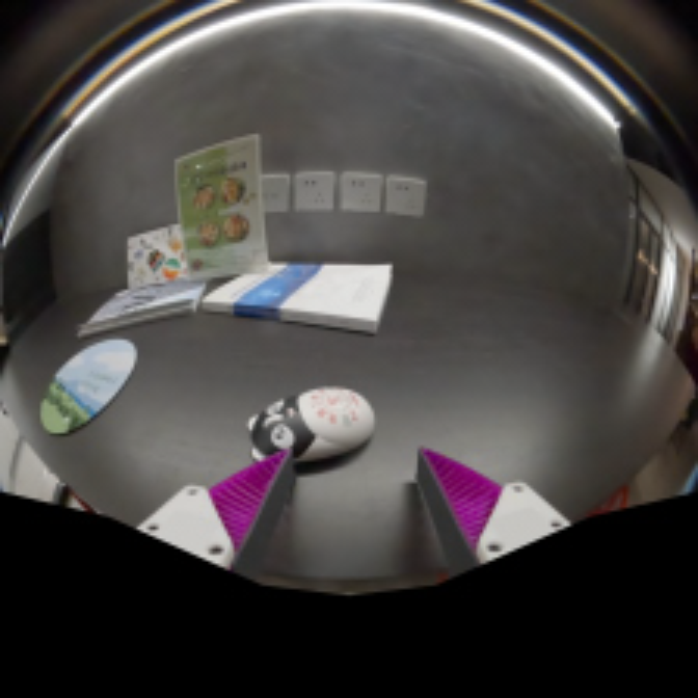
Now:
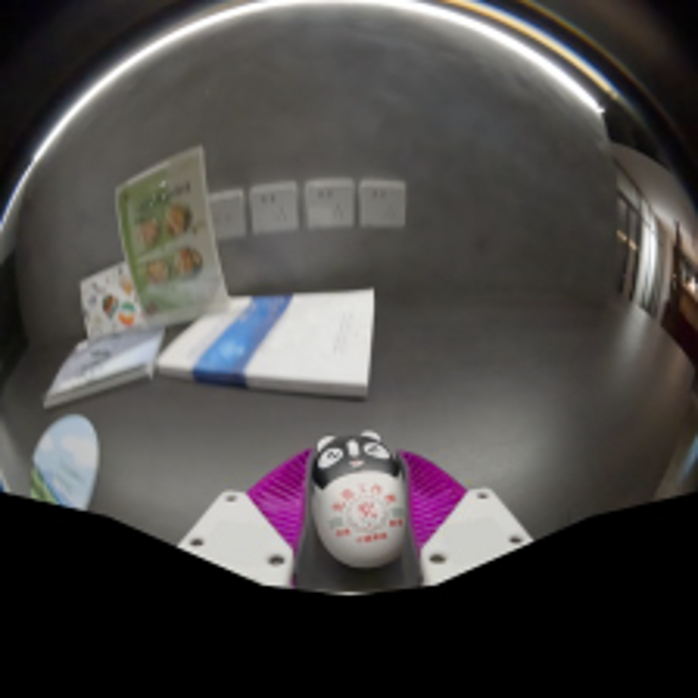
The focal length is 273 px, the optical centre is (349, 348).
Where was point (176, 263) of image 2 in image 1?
[226, 226]
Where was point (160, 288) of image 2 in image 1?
[208, 247]
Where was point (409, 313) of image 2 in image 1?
[421, 288]
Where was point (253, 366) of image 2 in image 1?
[287, 304]
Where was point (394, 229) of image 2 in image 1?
[414, 217]
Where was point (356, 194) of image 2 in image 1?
[384, 186]
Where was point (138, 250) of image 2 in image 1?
[192, 213]
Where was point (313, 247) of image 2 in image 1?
[344, 227]
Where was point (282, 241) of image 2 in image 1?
[318, 219]
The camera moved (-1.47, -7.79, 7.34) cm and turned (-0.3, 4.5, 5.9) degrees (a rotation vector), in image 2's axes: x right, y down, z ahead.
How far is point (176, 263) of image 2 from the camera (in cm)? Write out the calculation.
In image 1: (226, 226)
Lens distortion: too large to triangulate
Depth by eye ≈ 39.8 cm
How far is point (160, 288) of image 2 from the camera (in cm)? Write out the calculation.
In image 1: (208, 247)
Lens distortion: too large to triangulate
Depth by eye ≈ 41.5 cm
